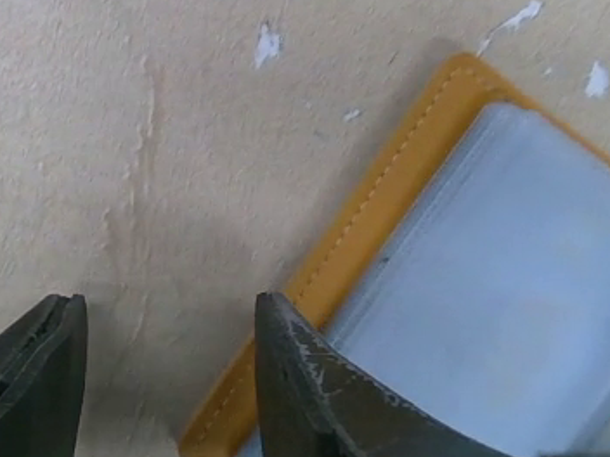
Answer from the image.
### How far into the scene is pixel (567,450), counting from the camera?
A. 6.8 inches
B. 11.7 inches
A

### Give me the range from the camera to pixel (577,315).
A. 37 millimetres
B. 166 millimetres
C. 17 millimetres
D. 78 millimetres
B

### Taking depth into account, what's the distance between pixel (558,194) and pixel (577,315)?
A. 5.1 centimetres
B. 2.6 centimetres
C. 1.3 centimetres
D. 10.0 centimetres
B

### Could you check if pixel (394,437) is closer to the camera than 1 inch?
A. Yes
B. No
B

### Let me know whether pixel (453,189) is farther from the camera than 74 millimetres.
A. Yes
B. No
A

